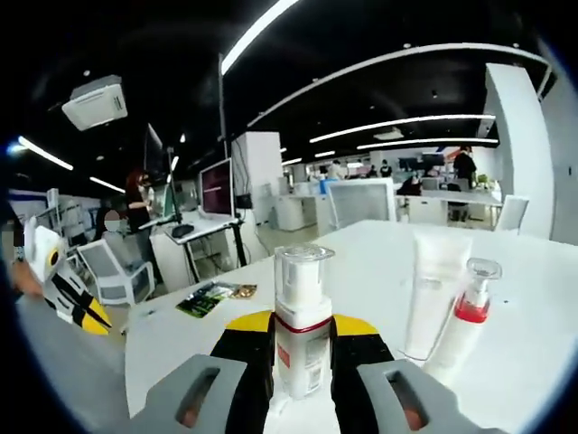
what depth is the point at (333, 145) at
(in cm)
It's roughly 536 cm from the lens.
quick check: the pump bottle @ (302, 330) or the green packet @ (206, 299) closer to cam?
The pump bottle is in front.
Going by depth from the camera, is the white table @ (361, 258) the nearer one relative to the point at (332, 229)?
yes
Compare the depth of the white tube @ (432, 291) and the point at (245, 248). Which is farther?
The point at (245, 248), it's more distant.
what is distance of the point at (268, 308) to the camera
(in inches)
Looks like 14 in.
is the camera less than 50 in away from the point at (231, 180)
yes
